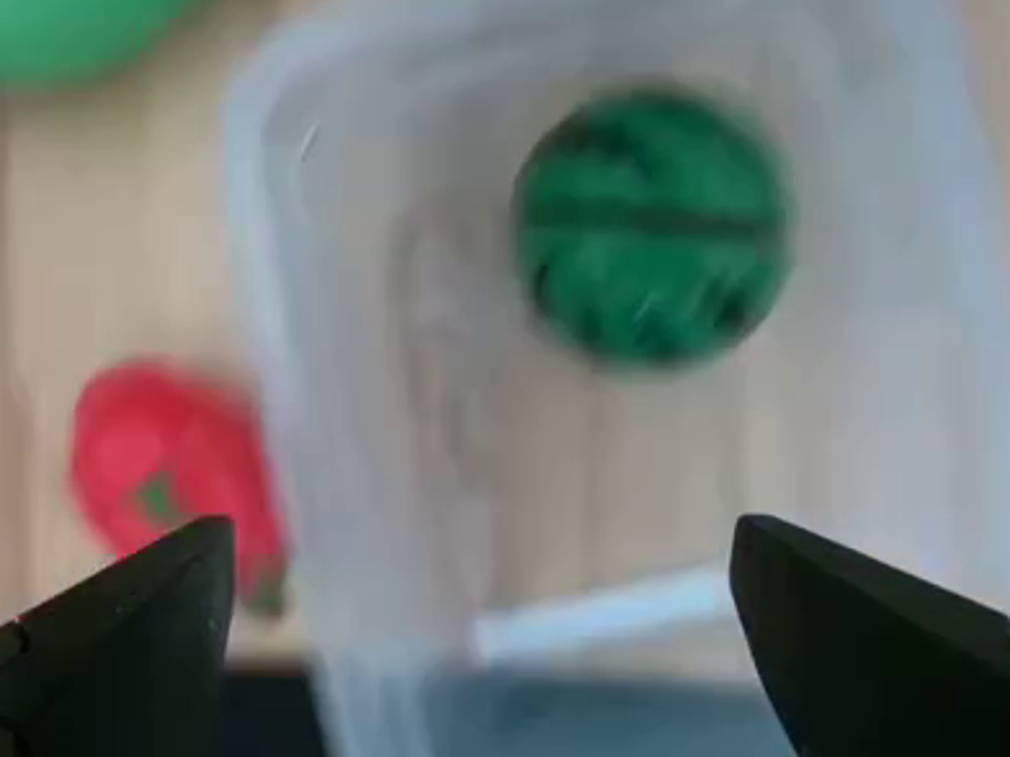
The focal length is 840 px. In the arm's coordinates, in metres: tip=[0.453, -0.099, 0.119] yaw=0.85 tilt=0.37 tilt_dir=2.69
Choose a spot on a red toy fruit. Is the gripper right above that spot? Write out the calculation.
Red toy fruit: at (163, 439)
Spot straight below the gripper: (506, 472)
Error right in the picture ≈ -0.077 m
Error up in the picture ≈ 0.010 m
Picture right, in the arm's axes = (cos(yaw), sin(yaw)) = (cos(0.85), sin(0.85)) = (0.660, 0.751)
Picture up, in the arm's axes = (-sin(yaw), cos(yaw)) = (-0.751, 0.660)
Move = error right * picture right + error up * picture up = -0.077 * (0.660, 0.751) + 0.010 * (-0.751, 0.660) = (-0.058, -0.051) m
Goal = tip + move = (0.453, -0.099) + (-0.058, -0.051) = (0.395, -0.150) m
Length of the move = sqrt((-0.058)^2 + (-0.051)^2) = 0.077 m
Lined up (within 0.02 m)? 0.077 >= 0.02, so no
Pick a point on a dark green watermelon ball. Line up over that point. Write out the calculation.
Dark green watermelon ball: at (650, 189)
Spot straight below the gripper: (506, 472)
Error right in the picture ≈ 0.028 m
Error up in the picture ≈ 0.059 m
Picture right, in the arm's axes = (cos(yaw), sin(yaw)) = (cos(0.85), sin(0.85)) = (0.660, 0.751)
Picture up, in the arm's axes = (-sin(yaw), cos(yaw)) = (-0.751, 0.660)
Move = error right * picture right + error up * picture up = 0.028 * (0.660, 0.751) + 0.059 * (-0.751, 0.660) = (-0.026, 0.060) m
Goal = tip + move = (0.453, -0.099) + (-0.026, 0.060) = (0.427, -0.039) m
Length of the move = sqrt((-0.026)^2 + 0.060^2) = 0.065 m
Already lined up (within 0.02 m)? 0.065 >= 0.02, so no
